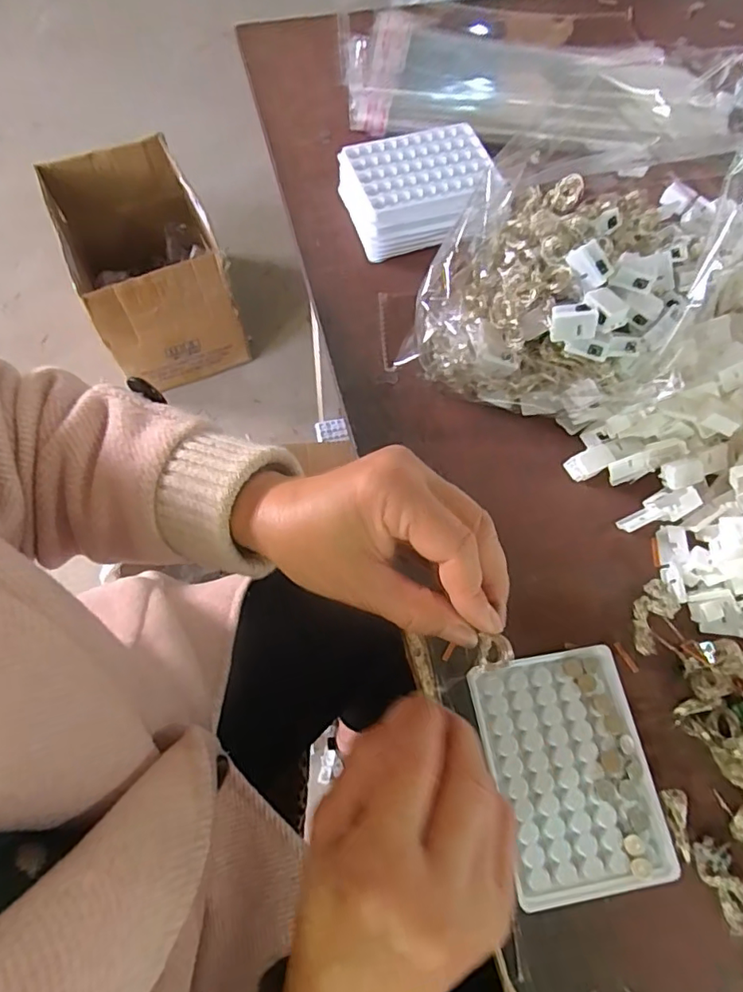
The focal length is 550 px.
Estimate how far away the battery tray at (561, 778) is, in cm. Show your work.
Edges: (545, 655), (603, 898)
Actual span: about 15.1 cm
Span in the image = sqrt((603 - 545)^2 + (898 - 655)^2) = 250 px
Depth = focal length * actual span / span in the image = 550 * 15.1 / 250 = 33.2 cm
